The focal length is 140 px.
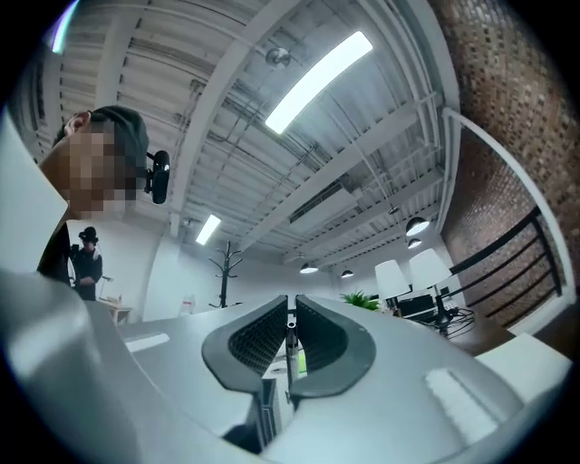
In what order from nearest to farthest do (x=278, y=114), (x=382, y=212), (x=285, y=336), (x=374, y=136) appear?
1. (x=285, y=336)
2. (x=278, y=114)
3. (x=374, y=136)
4. (x=382, y=212)

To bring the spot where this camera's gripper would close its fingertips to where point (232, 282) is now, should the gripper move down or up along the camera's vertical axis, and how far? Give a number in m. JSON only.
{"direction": "down", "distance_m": 1.446}

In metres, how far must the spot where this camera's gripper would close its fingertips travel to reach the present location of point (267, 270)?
4.625

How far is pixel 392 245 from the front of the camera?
14.938 feet

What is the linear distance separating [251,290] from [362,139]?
442.8 cm

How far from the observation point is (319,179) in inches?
88.27

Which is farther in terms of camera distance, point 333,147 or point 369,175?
point 369,175

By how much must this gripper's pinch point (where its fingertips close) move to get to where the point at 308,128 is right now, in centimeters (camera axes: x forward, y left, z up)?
(154.2, -24.6, 148.1)

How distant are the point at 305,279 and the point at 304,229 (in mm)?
2622

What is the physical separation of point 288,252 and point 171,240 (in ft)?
12.318

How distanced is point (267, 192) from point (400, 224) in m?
4.214

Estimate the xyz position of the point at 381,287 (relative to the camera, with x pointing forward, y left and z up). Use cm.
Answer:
(59.5, -45.6, -29.3)

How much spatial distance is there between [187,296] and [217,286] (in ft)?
2.836

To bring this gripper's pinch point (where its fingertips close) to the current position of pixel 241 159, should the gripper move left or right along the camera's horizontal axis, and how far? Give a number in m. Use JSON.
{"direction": "left", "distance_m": 0.792}

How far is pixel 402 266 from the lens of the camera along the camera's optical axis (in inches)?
161.22

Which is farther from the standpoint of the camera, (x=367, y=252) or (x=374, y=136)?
(x=367, y=252)

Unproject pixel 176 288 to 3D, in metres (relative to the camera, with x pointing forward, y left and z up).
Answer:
(2.685, 2.892, -1.468)

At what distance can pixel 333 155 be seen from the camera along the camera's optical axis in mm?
2063

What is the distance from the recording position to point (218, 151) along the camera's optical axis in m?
1.793

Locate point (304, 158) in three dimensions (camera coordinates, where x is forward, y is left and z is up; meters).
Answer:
(2.009, -0.198, 1.139)

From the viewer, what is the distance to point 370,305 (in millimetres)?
632

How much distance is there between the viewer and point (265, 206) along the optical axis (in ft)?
9.761

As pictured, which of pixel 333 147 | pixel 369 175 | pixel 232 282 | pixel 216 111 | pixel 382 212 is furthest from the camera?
pixel 232 282

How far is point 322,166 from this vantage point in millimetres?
2232

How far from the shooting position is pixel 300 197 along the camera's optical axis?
2.520 m

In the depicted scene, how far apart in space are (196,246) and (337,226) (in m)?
4.182

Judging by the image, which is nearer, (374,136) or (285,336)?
(285,336)
